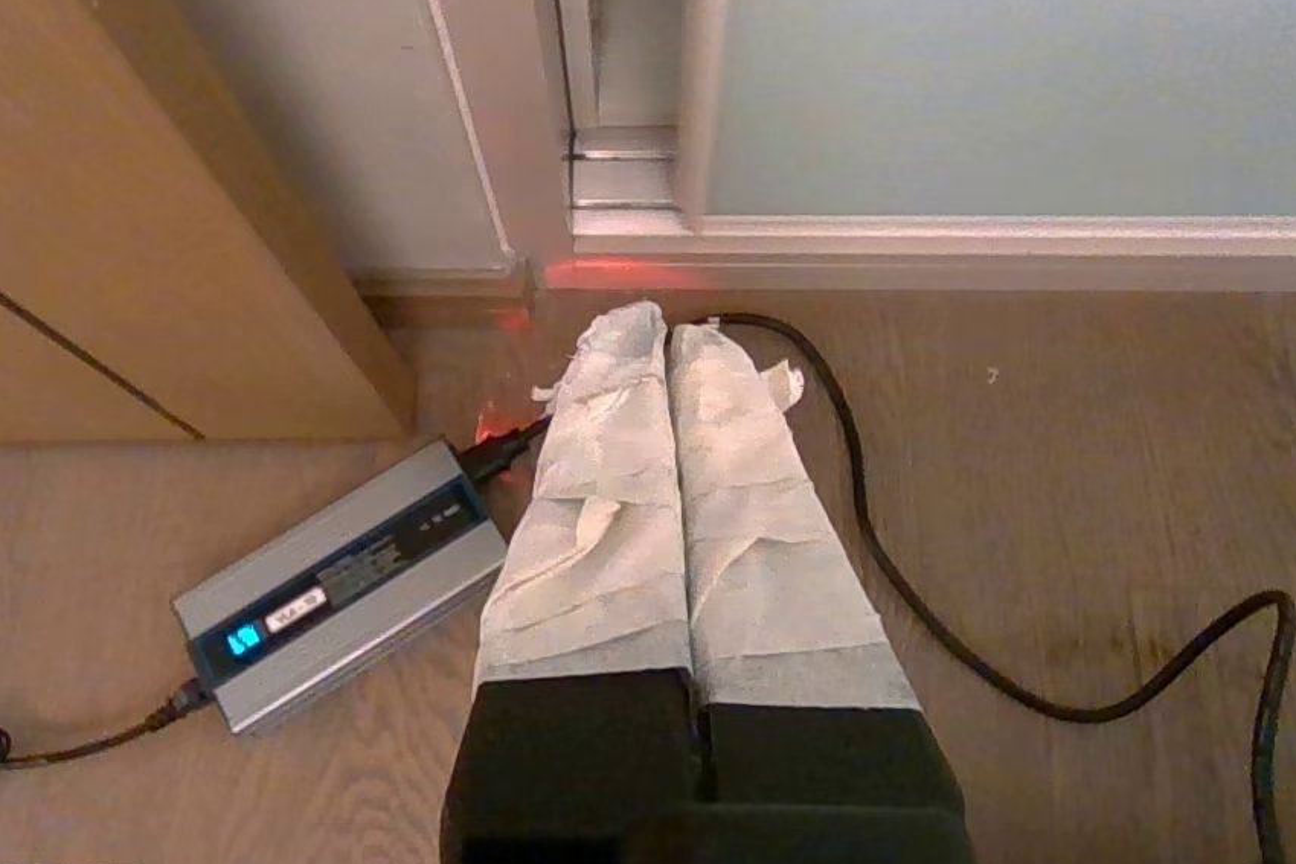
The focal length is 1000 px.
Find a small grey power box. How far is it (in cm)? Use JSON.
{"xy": [394, 556], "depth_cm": 67.8}
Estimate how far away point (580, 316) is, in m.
0.782
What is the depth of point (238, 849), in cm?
67.1
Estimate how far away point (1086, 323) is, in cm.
75.7
